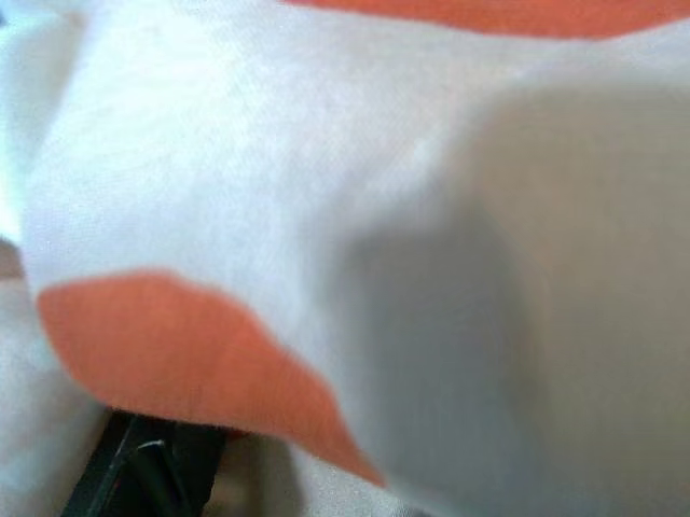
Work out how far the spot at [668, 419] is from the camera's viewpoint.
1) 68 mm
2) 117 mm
1
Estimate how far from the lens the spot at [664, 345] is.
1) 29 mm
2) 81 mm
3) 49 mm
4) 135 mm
3
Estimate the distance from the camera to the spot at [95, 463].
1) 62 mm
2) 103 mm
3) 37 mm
1
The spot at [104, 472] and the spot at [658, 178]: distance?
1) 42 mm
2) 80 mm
2
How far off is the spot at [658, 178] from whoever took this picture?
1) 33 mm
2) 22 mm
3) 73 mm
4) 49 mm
4
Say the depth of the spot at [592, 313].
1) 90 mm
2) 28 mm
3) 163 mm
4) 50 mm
4
